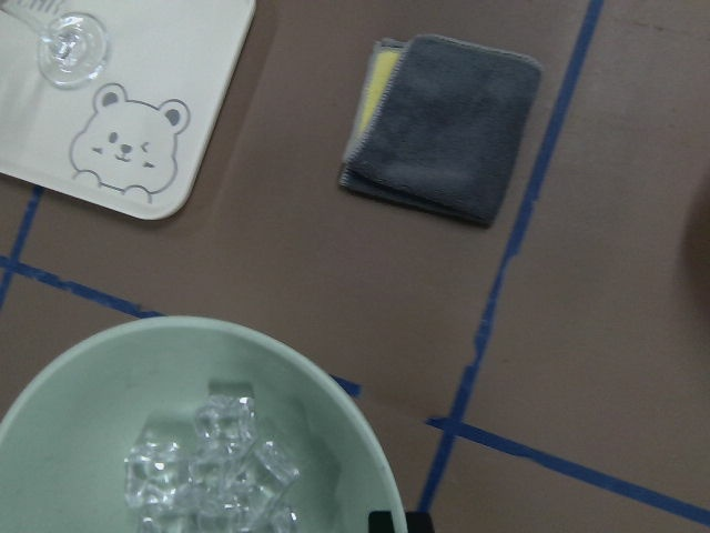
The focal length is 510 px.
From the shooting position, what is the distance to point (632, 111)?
14.88 inches

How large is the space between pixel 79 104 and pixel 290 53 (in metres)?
0.193

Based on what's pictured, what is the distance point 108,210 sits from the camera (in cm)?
43.6

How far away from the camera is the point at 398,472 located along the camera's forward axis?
14.89 inches

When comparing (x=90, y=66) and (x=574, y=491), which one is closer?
(x=574, y=491)

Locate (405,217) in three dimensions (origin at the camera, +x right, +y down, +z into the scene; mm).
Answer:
(38, -37, 396)

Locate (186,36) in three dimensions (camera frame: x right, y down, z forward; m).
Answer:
(-0.145, -0.196, 0.440)

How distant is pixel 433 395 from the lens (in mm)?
380

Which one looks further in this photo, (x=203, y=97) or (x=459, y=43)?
(x=203, y=97)

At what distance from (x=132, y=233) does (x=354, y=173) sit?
19.4 cm

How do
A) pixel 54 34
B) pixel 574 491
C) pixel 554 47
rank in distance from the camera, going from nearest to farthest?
pixel 574 491 < pixel 554 47 < pixel 54 34

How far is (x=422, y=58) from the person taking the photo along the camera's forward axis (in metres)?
0.398

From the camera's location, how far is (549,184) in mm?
382

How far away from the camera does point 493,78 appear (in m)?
0.387

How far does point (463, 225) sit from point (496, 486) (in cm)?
19.0

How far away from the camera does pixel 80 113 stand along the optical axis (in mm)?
449

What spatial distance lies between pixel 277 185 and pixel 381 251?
0.328 ft

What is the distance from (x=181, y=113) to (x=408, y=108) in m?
0.193

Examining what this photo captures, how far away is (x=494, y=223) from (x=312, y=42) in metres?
0.210

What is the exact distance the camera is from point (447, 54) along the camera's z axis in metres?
0.396

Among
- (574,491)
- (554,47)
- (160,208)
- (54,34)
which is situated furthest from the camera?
(54,34)

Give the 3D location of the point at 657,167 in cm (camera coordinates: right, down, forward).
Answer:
(21.8, -7.1, 37.1)

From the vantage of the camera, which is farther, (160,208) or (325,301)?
(160,208)
